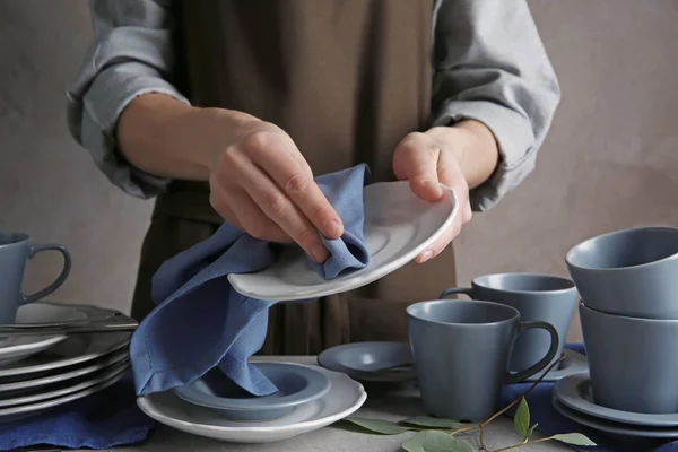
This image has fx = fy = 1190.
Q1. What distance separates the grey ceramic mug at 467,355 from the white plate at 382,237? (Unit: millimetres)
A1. 128 mm.

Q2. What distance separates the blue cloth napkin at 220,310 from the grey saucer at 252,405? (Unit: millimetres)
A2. 107 mm.

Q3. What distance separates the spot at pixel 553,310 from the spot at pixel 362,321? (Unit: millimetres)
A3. 278 mm.

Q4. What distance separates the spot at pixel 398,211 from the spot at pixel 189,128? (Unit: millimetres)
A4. 273 mm.

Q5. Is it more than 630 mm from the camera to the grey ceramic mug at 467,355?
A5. Yep.

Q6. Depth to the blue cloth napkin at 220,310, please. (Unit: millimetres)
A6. 1065 mm.

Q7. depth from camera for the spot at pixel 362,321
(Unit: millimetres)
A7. 1377 mm.

